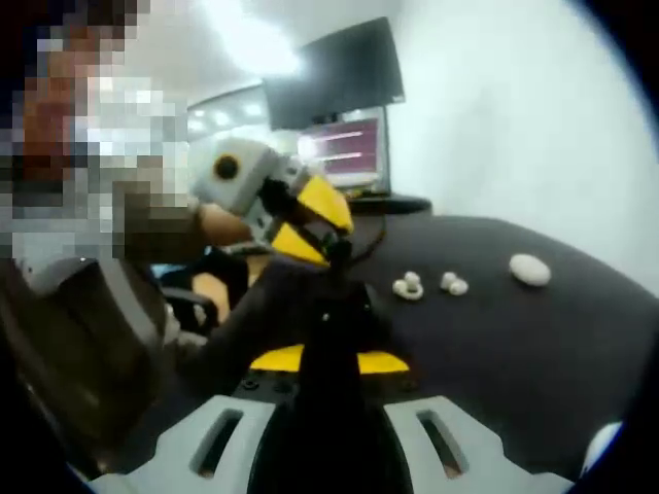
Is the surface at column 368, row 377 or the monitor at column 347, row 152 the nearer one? the surface at column 368, row 377
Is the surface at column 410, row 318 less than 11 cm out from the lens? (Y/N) N
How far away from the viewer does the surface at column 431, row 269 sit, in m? ~0.260 m
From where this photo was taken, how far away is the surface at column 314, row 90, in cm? ~69.9 cm
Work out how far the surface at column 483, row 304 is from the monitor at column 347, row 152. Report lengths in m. ~0.712 m
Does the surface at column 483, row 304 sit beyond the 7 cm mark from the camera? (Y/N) Y
